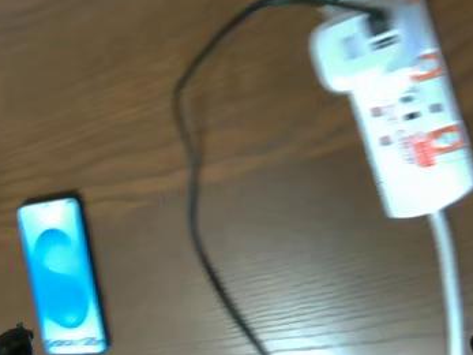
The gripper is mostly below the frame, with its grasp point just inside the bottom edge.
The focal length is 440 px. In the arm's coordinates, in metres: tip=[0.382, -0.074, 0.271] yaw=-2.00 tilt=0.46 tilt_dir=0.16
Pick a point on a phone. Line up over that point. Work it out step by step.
Phone: pixel (56, 239)
Going straight down, the gripper lands at: (333, 216)
Gap right in the picture ≈ -0.264 m
Gap up in the picture ≈ -0.032 m
Picture right, in the arm's axes = (cos(yaw), sin(yaw)) = (cos(-2.00), sin(-2.00)) = (-0.416, -0.909)
Picture up, in the arm's axes = (-sin(yaw), cos(yaw)) = (0.909, -0.416)
Move = gap right × picture right + gap up × picture up = -0.264 × (-0.416, -0.909) + (-0.032) × (0.909, -0.416) = (0.081, 0.253) m
Goal = tip + move = (0.382, -0.074) + (0.081, 0.253) = (0.463, 0.179) m
Length of the move = √(0.081² + 0.253²) = 0.266 m
Lined up before the move (within 0.02 m)? 0.266 ≥ 0.02, so no
